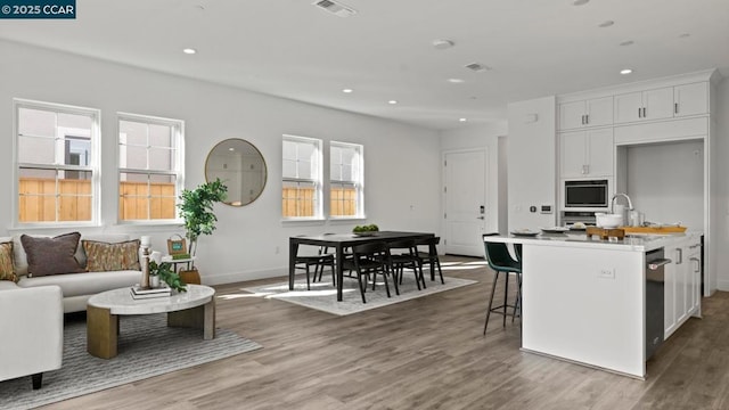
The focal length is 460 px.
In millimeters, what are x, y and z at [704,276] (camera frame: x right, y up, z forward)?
(4163, -872, 5629)

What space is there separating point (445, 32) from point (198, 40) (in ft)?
7.94

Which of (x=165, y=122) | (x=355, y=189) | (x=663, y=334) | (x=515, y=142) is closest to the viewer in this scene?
(x=663, y=334)

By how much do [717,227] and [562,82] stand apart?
272 centimetres

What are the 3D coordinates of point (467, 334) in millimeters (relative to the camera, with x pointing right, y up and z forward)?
(893, -1119, 3980)

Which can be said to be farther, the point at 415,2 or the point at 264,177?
the point at 264,177

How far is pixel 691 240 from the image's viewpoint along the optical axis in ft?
13.5

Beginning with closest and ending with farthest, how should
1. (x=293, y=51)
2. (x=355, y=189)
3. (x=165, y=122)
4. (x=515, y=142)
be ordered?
(x=293, y=51)
(x=165, y=122)
(x=515, y=142)
(x=355, y=189)

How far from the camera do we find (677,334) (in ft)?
13.0

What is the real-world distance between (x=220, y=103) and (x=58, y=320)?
13.6 ft

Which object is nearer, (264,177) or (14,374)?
(14,374)

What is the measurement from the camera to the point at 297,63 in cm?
529

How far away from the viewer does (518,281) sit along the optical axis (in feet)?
13.7

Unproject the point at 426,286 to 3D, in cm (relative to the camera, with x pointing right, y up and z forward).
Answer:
(83, -109, 618)

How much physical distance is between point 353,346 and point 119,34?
3656mm

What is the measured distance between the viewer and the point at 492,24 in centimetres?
412

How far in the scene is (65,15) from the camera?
4.00 meters

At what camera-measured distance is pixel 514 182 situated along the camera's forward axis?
7.18 m

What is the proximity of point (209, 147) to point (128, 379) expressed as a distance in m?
3.88

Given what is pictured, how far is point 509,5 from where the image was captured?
12.2 feet

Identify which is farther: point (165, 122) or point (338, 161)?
point (338, 161)

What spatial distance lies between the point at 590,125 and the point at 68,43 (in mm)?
6497

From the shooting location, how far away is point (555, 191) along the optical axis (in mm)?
6762
